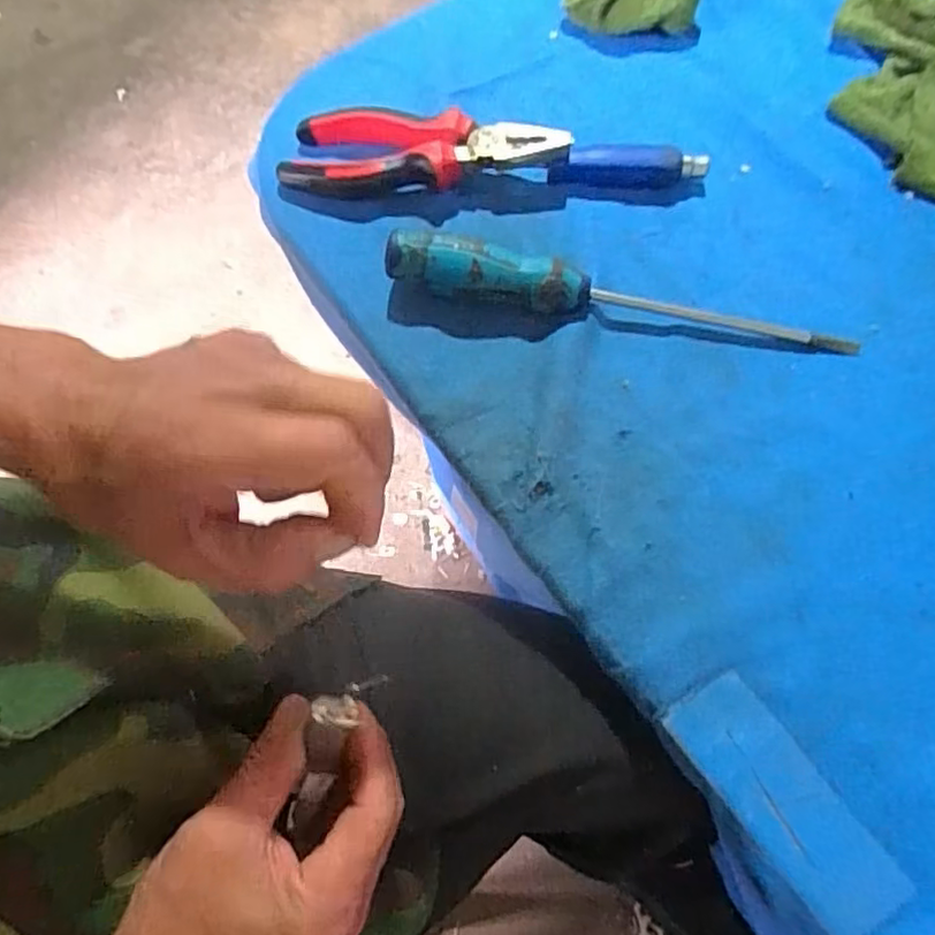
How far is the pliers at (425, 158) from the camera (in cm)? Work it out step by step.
Opposite edges: (280, 162), (555, 162)
Real size across the line of sight ≈ 15.8 cm
Apparent size = 555 − 280 = 275 px
Focal length ≈ 690 px
Distance = focal length × real size / apparent size = 690 × 15.8 / 275 = 39.6 cm
